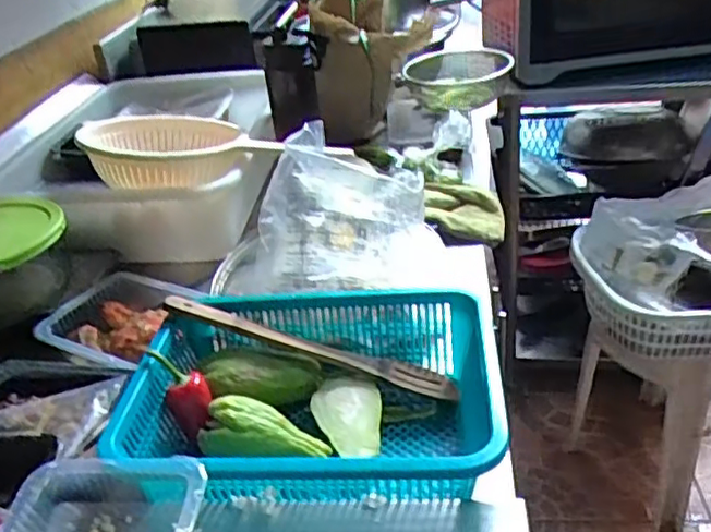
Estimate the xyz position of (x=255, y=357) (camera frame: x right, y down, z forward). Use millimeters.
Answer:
(-96, 87, 662)

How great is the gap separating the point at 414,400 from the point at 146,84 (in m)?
0.740

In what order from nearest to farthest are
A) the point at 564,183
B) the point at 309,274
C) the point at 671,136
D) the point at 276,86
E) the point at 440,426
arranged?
the point at 440,426
the point at 309,274
the point at 276,86
the point at 671,136
the point at 564,183

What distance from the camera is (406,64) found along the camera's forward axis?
1091 mm

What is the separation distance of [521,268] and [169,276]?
1147 millimetres

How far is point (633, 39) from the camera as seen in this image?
1.261 metres

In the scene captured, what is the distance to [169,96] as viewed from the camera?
1134mm

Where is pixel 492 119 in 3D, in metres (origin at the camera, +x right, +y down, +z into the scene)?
(0.357, -0.383, 1.798)

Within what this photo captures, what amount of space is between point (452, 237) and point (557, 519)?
863 millimetres

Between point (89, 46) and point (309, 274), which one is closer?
point (309, 274)

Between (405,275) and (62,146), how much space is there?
534 mm

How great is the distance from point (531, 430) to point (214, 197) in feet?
3.645

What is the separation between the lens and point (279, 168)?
747 mm

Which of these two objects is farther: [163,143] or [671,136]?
[671,136]

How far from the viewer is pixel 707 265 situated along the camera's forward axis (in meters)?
1.141

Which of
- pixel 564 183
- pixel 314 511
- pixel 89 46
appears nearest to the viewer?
pixel 314 511

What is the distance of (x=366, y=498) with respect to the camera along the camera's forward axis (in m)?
0.527

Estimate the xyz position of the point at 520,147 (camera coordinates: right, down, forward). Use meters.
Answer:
(0.447, -0.320, 1.864)

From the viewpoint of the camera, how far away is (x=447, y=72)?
1.203m

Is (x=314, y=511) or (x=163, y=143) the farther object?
(x=163, y=143)

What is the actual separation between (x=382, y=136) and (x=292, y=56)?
0.926 feet

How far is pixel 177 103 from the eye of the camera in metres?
1.146

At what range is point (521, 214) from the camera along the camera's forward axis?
1.711 metres
